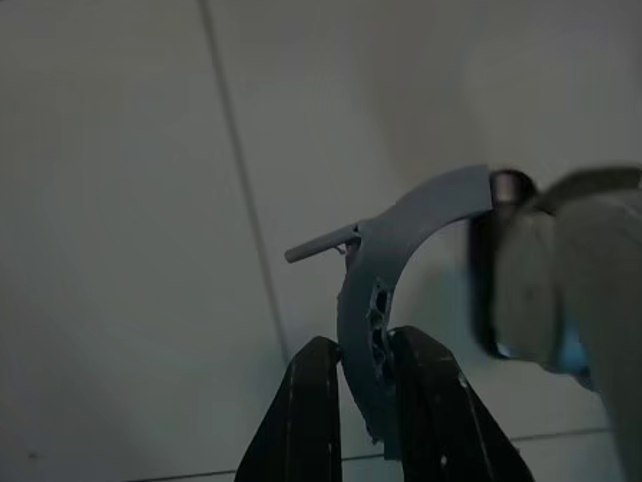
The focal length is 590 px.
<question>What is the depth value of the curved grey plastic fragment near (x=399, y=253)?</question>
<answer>About 0.109 m.</answer>
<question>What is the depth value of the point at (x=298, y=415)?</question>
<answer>About 0.082 m.</answer>
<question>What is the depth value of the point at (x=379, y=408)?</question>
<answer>About 0.107 m.</answer>
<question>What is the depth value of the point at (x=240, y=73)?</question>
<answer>About 0.599 m.</answer>
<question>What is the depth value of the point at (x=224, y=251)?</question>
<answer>About 0.654 m.</answer>
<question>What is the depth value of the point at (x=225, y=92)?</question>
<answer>About 0.607 m.</answer>
